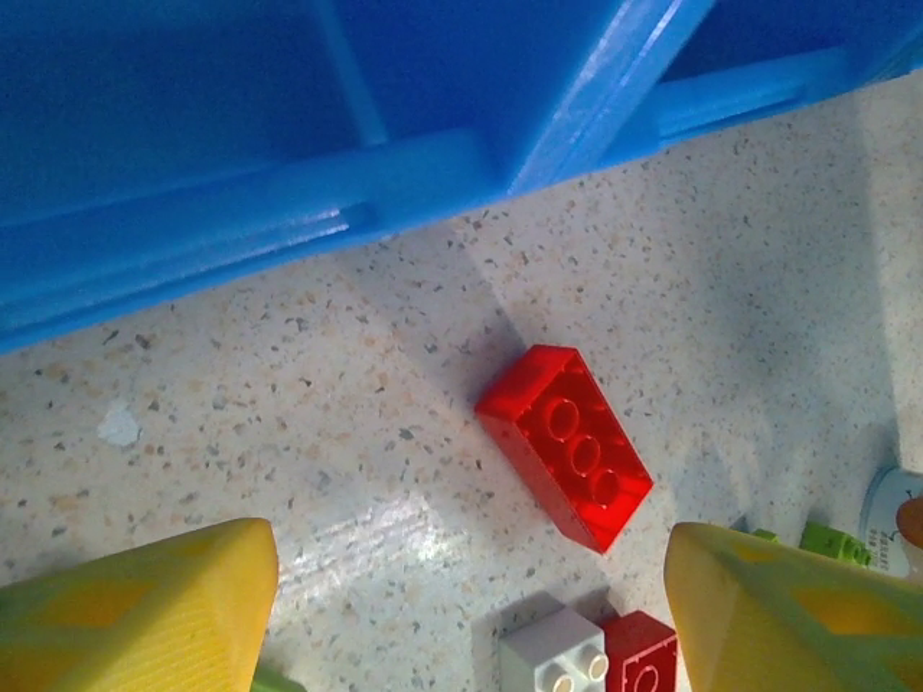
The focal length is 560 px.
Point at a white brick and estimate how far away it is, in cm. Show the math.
Location: (555, 656)
Edge pixels: (499, 648), (604, 648)
Size in pixels = 604 - 499 = 105 px
Actual size ≈ 3.6 cm
Depth = focal length × actual size / size in pixels = 560 × 3.6 / 105 = 19.2 cm
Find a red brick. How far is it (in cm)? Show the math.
Location: (566, 446)
Edge pixels: (524, 481), (615, 416)
Size in pixels = √((615 - 524)² + (481 - 416)²) = 112 px
Actual size ≈ 3.5 cm
Depth = focal length × actual size / size in pixels = 560 × 3.5 / 112 = 17.5 cm
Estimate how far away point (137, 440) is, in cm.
12.7
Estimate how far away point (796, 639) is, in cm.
5.8
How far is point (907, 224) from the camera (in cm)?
35.5
